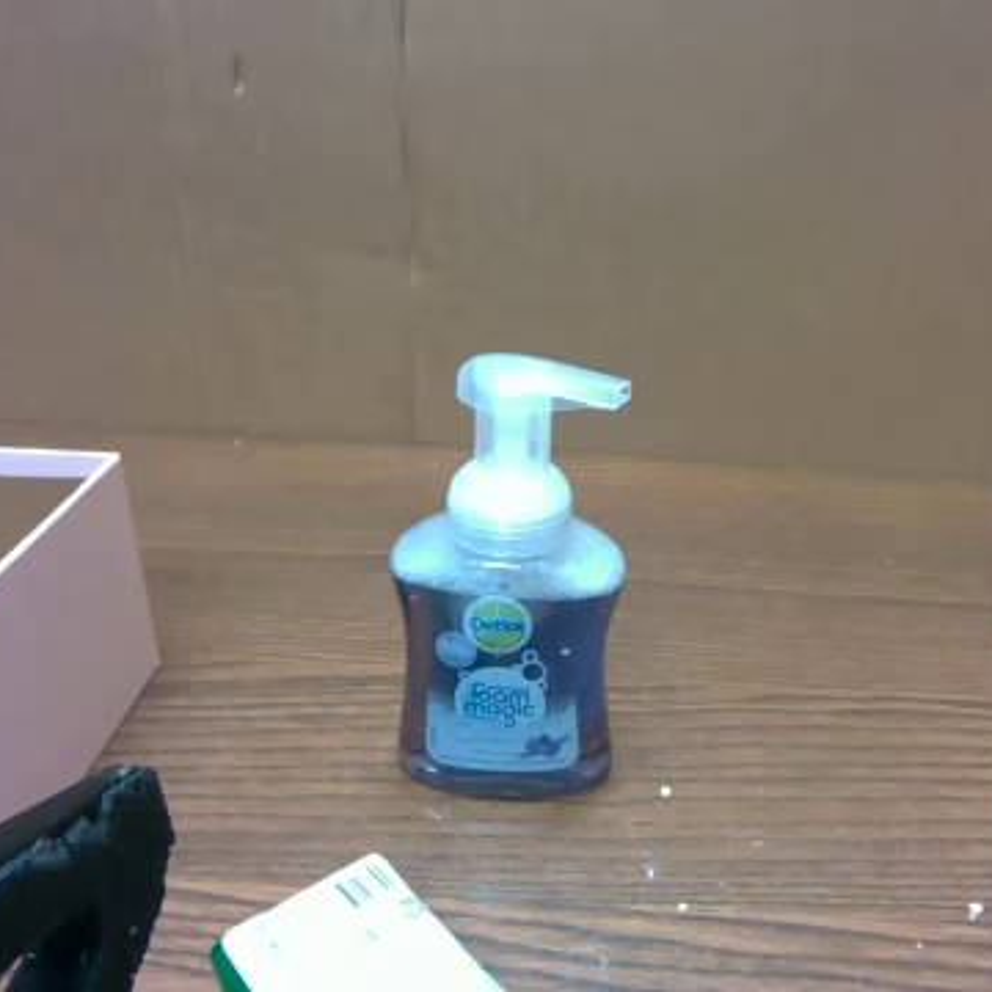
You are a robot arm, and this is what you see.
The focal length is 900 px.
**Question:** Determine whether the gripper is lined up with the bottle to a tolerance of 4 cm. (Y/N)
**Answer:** N

